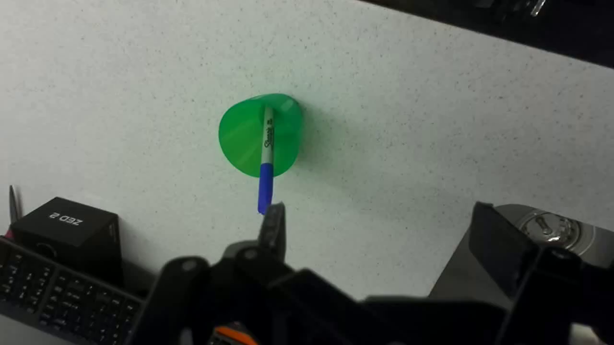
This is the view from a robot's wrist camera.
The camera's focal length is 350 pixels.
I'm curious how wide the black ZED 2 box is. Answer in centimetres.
Approximately 8.8 cm.
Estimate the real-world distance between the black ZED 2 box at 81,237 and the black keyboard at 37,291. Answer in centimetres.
Approximately 10.9 cm.
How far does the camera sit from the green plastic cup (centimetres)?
Approximately 33.1 cm.
